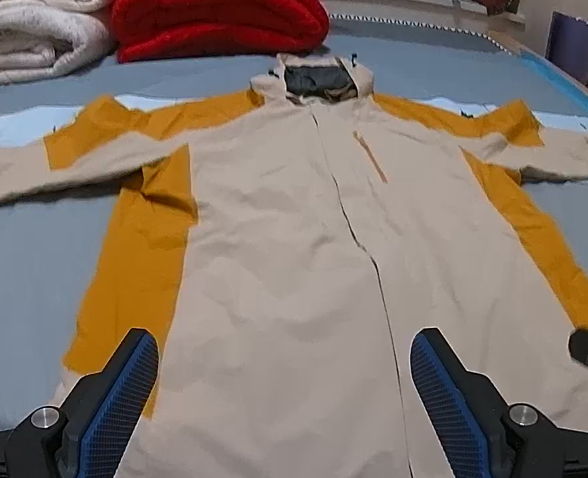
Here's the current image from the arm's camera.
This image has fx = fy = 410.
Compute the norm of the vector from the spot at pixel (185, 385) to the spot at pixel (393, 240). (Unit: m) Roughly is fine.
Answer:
They're about 0.28 m apart.
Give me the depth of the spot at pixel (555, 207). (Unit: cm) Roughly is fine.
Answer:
The depth is 57 cm.
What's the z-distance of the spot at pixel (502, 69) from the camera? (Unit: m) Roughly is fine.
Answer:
1.10 m.
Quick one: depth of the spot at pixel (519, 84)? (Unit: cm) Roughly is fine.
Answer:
The camera is 101 cm from the spot at pixel (519, 84).
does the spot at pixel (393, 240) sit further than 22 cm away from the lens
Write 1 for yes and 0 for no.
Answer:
1
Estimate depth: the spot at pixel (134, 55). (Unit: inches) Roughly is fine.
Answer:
The camera is 36 in from the spot at pixel (134, 55).
